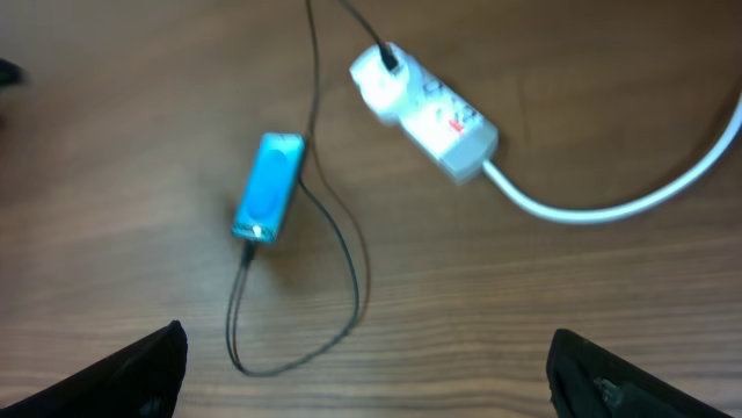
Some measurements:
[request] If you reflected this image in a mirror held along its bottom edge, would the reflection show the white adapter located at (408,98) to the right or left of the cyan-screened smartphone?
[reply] right
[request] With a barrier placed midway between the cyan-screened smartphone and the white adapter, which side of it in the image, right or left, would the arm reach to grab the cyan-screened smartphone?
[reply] left
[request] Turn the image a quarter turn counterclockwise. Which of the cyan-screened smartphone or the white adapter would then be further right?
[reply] the cyan-screened smartphone
